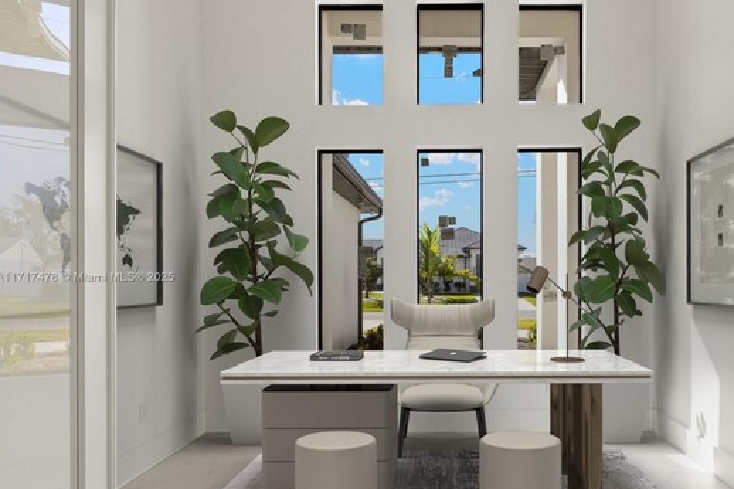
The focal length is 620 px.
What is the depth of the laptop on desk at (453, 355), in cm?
326.6
